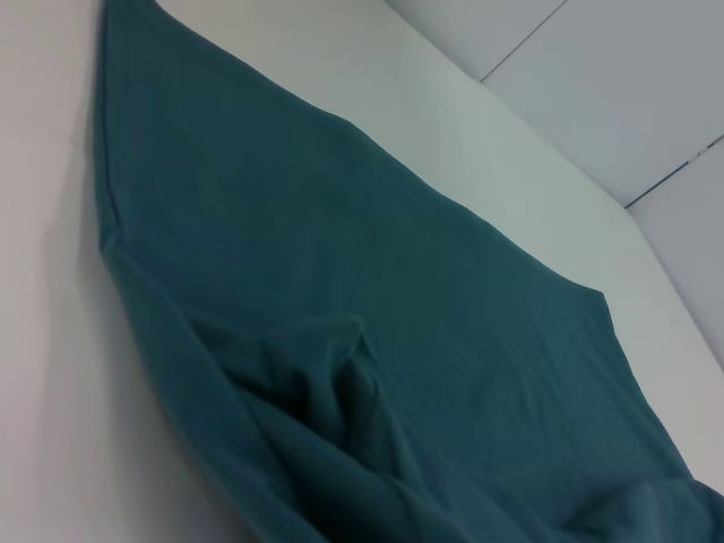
Along the viewing direction, how far away is pixel <301, 350>? (in mm)
Answer:
318 mm
How far is pixel <69, 257> from me, looking through this camera? (in mm)
Answer:
262 mm
Depth check: which is nearer the camera, the shirt at pixel <396, 341> or pixel <412, 172>?
Answer:
the shirt at pixel <396, 341>
Give me the depth of pixel <360, 520>. (in mm)
Answer:
271 mm
Where along the depth axis is pixel <644, 386>, counting from the camera? (in mm)
Answer:
651 mm
Quick one: depth of pixel <179, 273>? (in mm)
Answer:
293 mm
